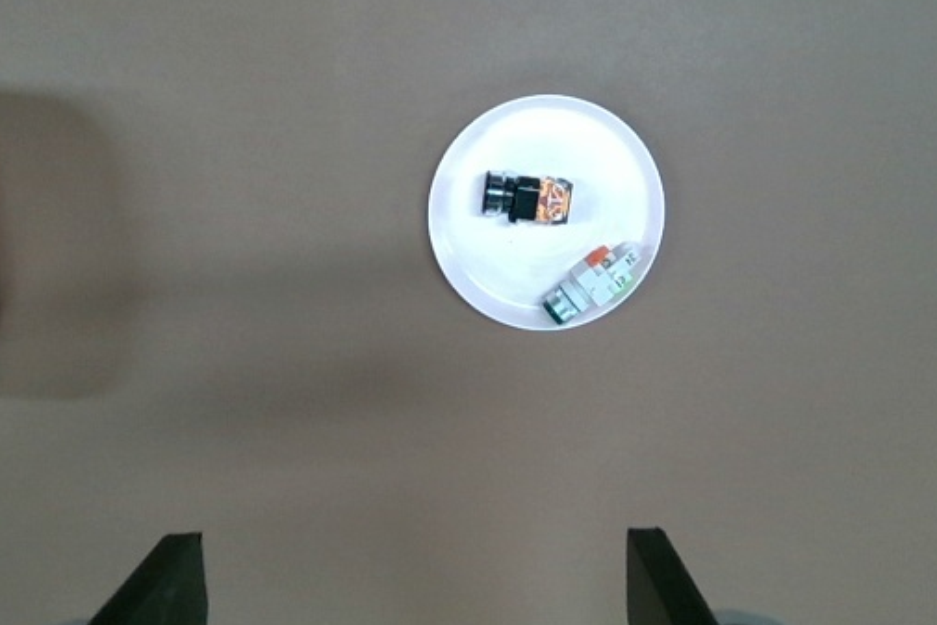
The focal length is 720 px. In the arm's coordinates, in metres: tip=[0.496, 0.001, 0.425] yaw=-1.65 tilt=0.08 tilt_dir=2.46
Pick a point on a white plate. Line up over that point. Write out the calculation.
White plate: at (501, 266)
Where the gripper would land: (468, 261)
Error right in the picture: about 0.027 m
Error up in the picture: about -0.005 m
Picture right, in the arm's axes = (cos(yaw), sin(yaw)) = (cos(-1.65), sin(-1.65)) = (-0.079, -0.997)
Picture up, in the arm's axes = (-sin(yaw), cos(yaw)) = (0.997, -0.079)
Move = error right * picture right + error up * picture up = 0.027 * (-0.079, -0.997) + (-0.005) * (0.997, -0.079) = (-0.007, -0.027) m
Goal = tip + move = (0.496, 0.001) + (-0.007, -0.027) = (0.489, -0.026) m
Length of the move = sqrt((-0.007)^2 + (-0.027)^2) = 0.028 m
Lined up before moving (within 0.02 m)? 0.028 >= 0.02, so no
